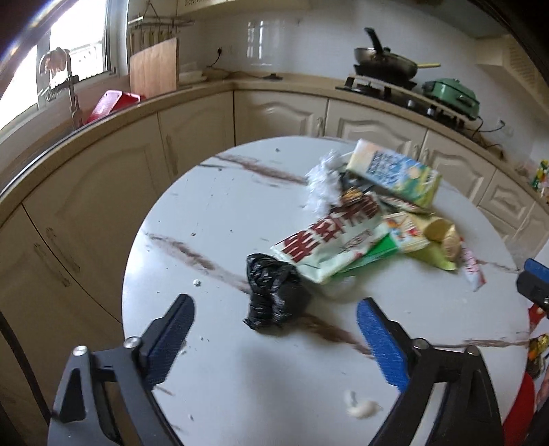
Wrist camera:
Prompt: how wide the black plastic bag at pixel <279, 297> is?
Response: Close to 50 millimeters.

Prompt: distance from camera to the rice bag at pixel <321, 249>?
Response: Depth: 225 millimeters.

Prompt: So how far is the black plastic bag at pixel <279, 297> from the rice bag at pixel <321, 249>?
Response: approx 79 millimeters

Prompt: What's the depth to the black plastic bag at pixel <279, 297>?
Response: Its depth is about 168 millimeters.

